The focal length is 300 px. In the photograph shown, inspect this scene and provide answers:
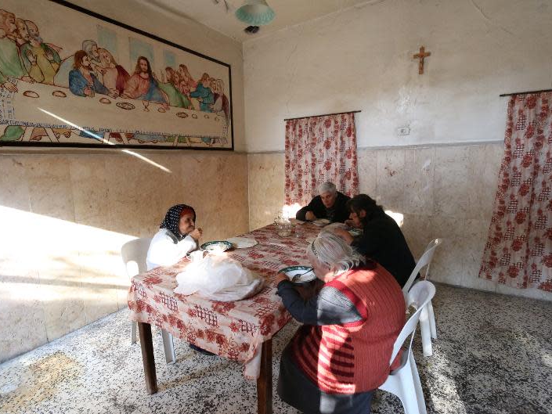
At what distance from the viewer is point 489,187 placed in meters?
3.07

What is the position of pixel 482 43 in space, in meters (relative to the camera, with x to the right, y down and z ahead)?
(2.01, -1.60, 2.98)

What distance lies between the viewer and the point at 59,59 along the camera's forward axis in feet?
7.80

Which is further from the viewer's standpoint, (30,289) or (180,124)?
(180,124)

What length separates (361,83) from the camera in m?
3.61

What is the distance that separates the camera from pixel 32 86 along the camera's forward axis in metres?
2.23

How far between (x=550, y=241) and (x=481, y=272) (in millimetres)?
629

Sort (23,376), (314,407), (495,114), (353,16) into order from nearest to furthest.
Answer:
(314,407), (23,376), (495,114), (353,16)

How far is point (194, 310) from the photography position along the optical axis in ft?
4.47

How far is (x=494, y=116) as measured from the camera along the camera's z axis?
299 cm

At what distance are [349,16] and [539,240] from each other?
123 inches

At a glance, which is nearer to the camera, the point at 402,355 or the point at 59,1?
the point at 402,355

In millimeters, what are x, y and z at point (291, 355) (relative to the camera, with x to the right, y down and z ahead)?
(73, 709, 1422)

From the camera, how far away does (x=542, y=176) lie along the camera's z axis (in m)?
2.83

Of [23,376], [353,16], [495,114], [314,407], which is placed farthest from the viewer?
[353,16]

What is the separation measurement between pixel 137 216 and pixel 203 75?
1977 mm

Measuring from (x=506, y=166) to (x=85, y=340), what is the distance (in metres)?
4.11

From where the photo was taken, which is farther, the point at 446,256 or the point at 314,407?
the point at 446,256

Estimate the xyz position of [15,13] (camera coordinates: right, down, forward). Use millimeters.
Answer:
(-1910, -1416, 2116)

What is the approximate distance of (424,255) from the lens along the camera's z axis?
1928 millimetres

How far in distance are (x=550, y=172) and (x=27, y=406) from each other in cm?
439

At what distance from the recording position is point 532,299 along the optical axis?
9.89 feet

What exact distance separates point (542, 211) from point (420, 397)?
244cm
